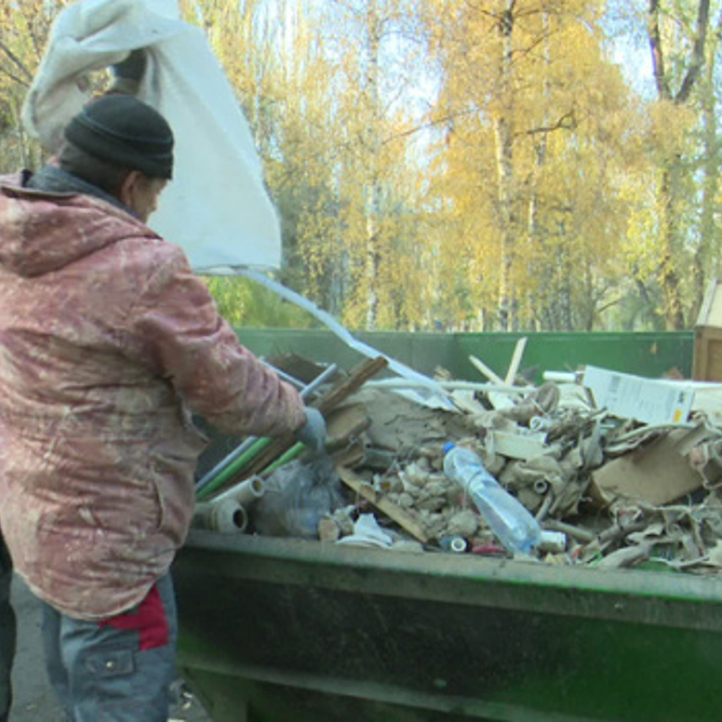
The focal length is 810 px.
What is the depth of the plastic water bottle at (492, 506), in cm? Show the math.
Endpoints: (446, 444), (534, 552)
Physical size ≈ 36.2 cm
Size in pixels = sqrt((534 - 446)^2 + (552 - 444)^2) = 139 px
Depth = focal length * physical size / size in pixels = 810 * 36.2 / 139 = 210.9 cm
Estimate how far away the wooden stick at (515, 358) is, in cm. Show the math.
Endpoints: (523, 336), (507, 385)
Physical size ≈ 32.2 cm
Size in pixels = sqrt((523 - 507)^2 + (385 - 336)^2) = 52 px
Depth = focal length * physical size / size in pixels = 810 * 32.2 / 52 = 501.6 cm
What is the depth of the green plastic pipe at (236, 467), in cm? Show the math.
Endpoints: (198, 500), (269, 438)
Physical size ≈ 25.8 cm
Size in pixels = sqrt((269 - 198)^2 + (500 - 438)^2) = 94 px
Depth = focal length * physical size / size in pixels = 810 * 25.8 / 94 = 222.3 cm
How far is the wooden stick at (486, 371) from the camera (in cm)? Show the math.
Endpoints: (468, 355), (502, 385)
Physical size ≈ 27.7 cm
Size in pixels = sqrt((502 - 468)^2 + (385 - 355)^2) = 45 px
Depth = focal length * physical size / size in pixels = 810 * 27.7 / 45 = 498.6 cm
